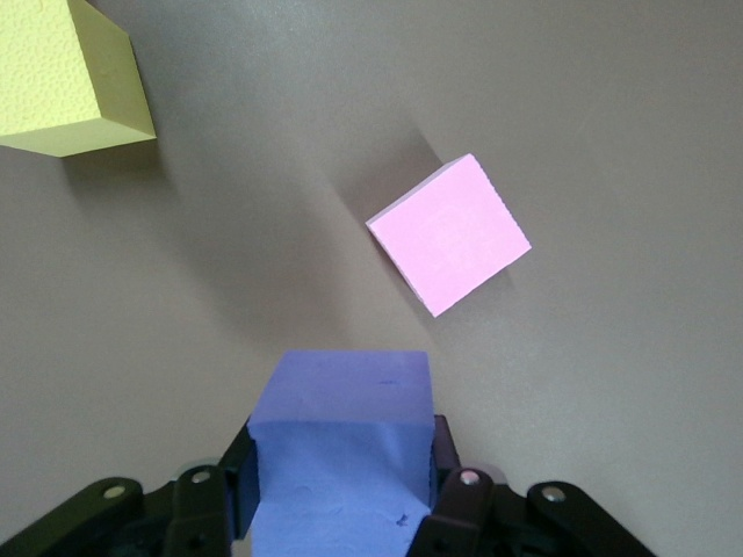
Query: If a card slides sideways across the lens and the pink block at (449, 232) is still visible after the yellow block at (73, 99) is hidden, which side did the card come from, right or left?
Result: left
Query: If I tell someone standing where the camera is to look left of the yellow block at (73, 99) to find the pink block at (449, 232), is that correct advice?
Result: no
